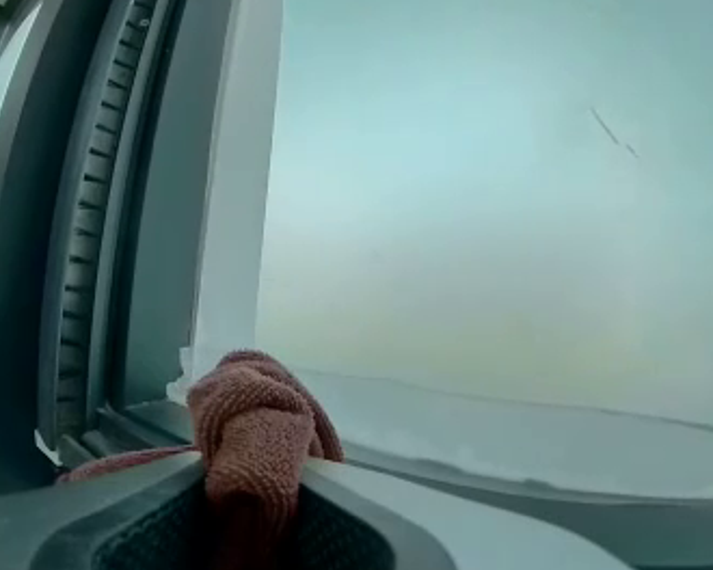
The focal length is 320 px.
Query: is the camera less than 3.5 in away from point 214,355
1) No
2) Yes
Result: 1
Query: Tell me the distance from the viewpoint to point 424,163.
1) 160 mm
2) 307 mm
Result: 1
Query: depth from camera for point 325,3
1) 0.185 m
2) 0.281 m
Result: 1
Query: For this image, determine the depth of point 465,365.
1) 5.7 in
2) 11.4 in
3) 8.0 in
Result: 1
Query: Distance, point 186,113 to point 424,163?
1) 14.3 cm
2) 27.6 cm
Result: 1
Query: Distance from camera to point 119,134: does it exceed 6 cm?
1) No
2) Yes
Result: 2
